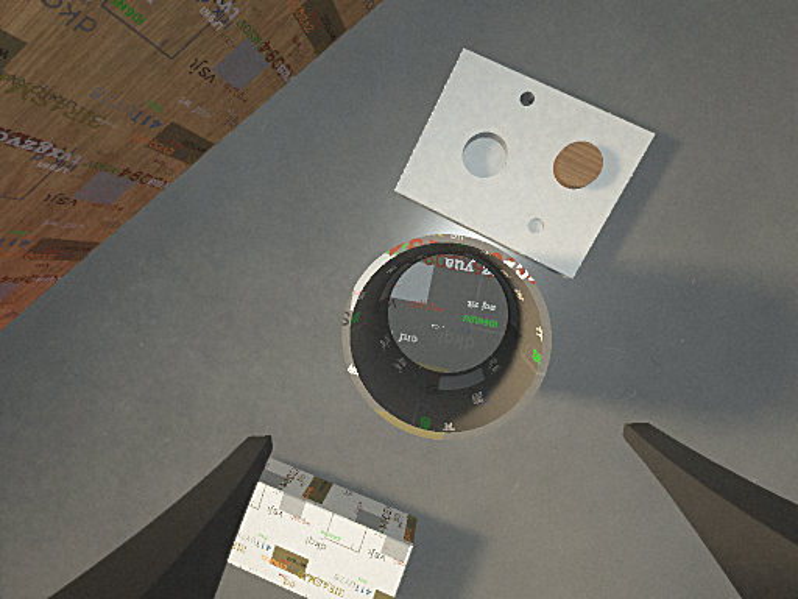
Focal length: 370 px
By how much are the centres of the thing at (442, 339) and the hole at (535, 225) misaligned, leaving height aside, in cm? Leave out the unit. 8.3
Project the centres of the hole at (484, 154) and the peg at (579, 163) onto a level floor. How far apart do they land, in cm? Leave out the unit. 5.8
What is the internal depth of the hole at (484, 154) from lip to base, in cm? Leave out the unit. 1.1
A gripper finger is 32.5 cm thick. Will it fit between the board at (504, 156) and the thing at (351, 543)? no
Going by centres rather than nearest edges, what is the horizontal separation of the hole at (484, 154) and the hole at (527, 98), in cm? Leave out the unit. 4.3
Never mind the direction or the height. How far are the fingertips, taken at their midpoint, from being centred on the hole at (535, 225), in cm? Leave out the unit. 9.1
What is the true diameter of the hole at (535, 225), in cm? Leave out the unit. 1.0
